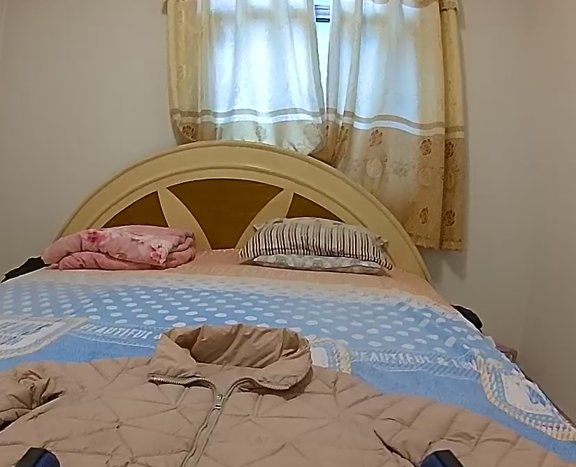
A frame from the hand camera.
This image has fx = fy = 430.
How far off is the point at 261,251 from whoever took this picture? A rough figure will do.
~1.8 m
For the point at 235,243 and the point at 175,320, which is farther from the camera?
the point at 235,243
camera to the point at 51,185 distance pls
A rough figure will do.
~2.1 m
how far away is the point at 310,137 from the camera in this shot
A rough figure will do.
~2.0 m
